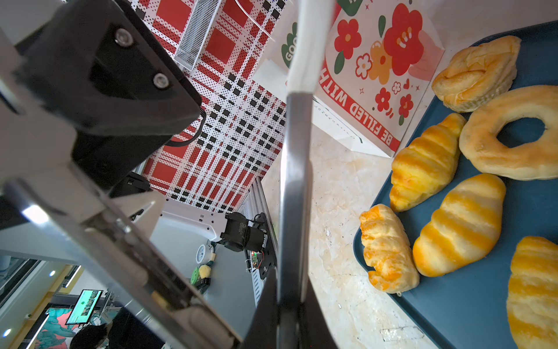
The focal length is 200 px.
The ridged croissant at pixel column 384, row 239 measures 62 millimetres across.
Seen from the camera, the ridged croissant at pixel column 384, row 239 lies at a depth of 271 millimetres.
